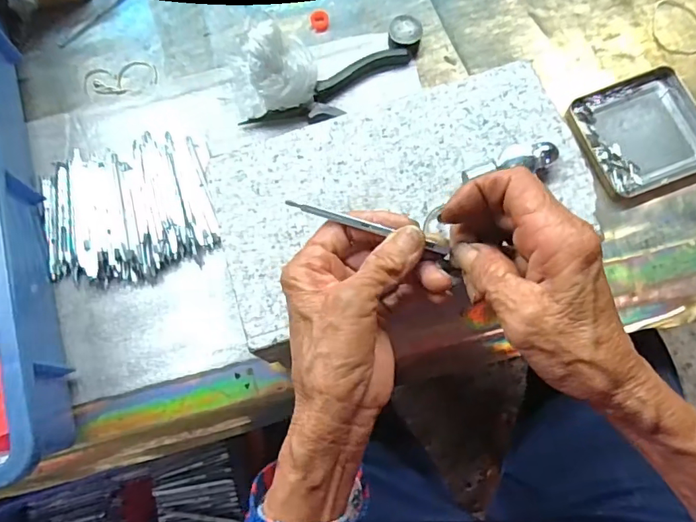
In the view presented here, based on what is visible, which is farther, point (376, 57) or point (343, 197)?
point (376, 57)

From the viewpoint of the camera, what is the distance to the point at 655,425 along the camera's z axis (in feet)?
0.702

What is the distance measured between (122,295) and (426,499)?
0.990ft

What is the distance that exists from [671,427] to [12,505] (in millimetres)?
672

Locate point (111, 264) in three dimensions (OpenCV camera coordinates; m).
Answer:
(-0.189, 0.003, 0.400)

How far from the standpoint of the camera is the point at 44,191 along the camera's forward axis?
43.6 centimetres

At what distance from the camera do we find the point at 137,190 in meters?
0.414

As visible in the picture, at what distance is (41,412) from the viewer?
32.7 cm

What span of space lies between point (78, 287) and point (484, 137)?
33.6 cm

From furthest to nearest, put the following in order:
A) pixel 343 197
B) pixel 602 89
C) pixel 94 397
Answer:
pixel 602 89 > pixel 94 397 > pixel 343 197

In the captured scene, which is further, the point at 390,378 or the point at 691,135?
the point at 691,135

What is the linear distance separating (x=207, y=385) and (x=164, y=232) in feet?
0.421

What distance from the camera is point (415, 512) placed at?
1.283 ft

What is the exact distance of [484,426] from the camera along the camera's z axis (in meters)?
0.897

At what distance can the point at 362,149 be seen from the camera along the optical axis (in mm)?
343

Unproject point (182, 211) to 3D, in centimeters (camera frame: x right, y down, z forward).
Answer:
(-13.6, -4.0, 41.1)

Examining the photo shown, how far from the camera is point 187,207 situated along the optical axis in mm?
411

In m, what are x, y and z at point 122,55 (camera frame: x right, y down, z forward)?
(-0.216, -0.196, 0.483)

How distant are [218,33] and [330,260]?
330 millimetres

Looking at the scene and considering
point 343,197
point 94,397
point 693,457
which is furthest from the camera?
point 94,397

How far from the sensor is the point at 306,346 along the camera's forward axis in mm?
232

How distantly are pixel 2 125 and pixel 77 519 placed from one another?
1.490ft

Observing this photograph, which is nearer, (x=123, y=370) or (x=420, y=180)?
(x=420, y=180)
